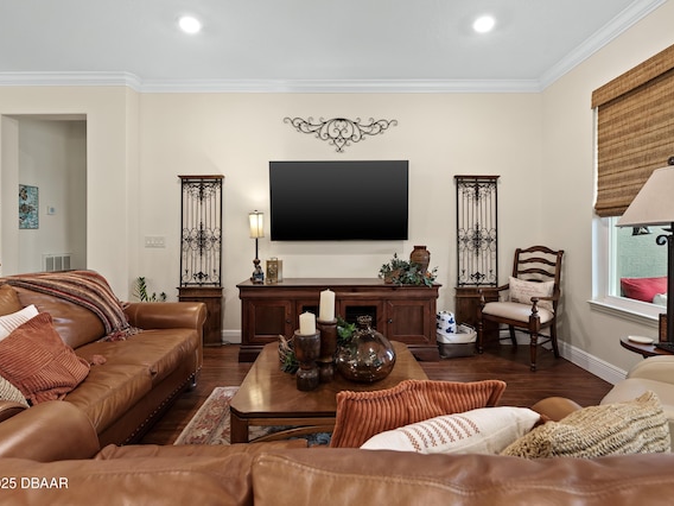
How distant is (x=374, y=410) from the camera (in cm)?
80

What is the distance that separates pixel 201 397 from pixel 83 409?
121 centimetres

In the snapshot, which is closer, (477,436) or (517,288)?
(477,436)

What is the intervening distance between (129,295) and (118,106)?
1.95 m

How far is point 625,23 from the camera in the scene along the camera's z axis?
106 inches

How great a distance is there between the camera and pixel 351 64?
3607 mm

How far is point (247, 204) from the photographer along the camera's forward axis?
4054 millimetres

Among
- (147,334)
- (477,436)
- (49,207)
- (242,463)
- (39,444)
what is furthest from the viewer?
(49,207)

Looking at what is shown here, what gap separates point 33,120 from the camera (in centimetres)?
439

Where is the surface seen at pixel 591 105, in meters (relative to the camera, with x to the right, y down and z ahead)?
(2.21, -1.28, 3.09)

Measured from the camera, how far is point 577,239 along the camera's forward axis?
3304 millimetres

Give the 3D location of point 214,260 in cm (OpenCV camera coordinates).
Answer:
(-133, 9, 408)

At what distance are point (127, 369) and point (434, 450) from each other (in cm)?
180

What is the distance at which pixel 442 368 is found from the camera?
3223mm

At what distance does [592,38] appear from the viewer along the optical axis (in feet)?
9.85

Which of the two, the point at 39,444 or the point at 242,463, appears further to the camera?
the point at 39,444

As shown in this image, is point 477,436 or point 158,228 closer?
point 477,436

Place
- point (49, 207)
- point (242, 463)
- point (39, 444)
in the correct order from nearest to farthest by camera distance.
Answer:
1. point (242, 463)
2. point (39, 444)
3. point (49, 207)

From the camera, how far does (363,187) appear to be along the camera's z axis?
3920 mm

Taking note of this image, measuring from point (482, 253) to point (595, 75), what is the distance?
6.19 feet

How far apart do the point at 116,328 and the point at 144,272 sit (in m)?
1.64

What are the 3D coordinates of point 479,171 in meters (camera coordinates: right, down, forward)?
(1.57, -0.89, 3.96)

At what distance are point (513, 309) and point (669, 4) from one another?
8.03ft
